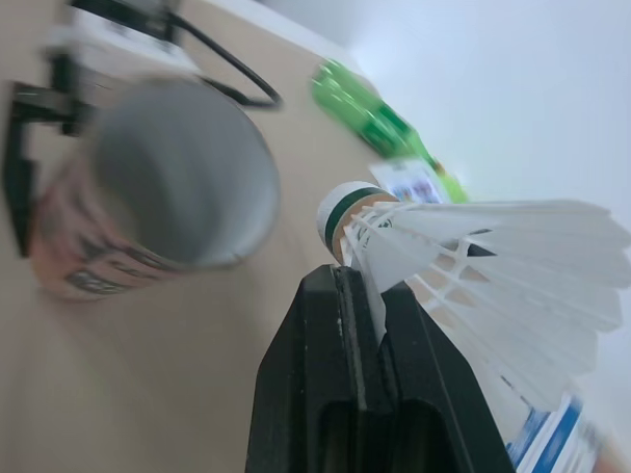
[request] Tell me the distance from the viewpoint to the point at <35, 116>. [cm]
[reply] 18.9 centimeters
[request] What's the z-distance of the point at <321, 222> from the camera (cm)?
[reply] 12.4 centimeters
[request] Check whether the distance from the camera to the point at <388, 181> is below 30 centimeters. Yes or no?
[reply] No
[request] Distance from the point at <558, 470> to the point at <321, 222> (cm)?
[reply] 38.8 centimeters
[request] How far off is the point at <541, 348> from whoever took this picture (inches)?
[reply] 4.2 inches
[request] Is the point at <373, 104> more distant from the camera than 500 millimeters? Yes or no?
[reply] Yes
